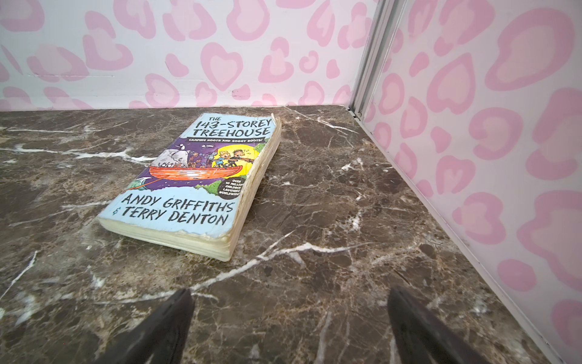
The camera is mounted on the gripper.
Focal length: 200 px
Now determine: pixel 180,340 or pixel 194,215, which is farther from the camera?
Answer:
Pixel 194,215
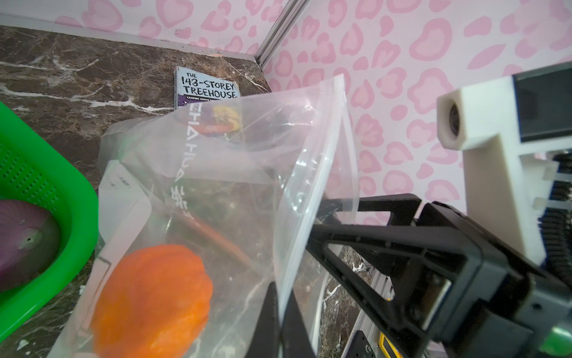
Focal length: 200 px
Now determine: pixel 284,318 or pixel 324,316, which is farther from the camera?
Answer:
Pixel 324,316
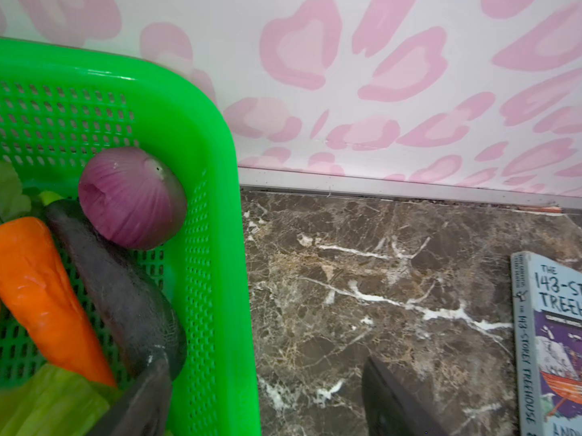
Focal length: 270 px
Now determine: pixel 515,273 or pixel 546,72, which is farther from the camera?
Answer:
Pixel 515,273
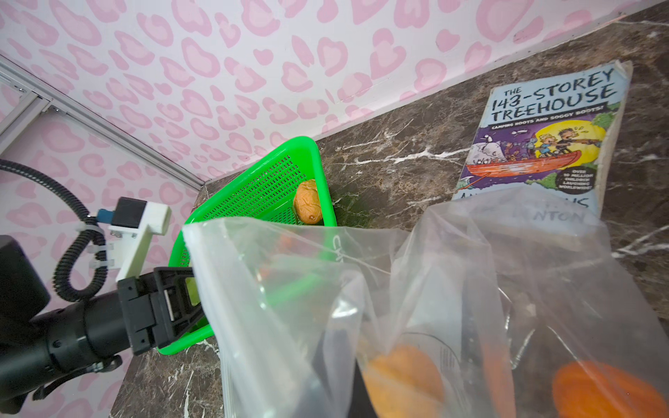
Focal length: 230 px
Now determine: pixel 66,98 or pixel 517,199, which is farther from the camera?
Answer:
Pixel 66,98
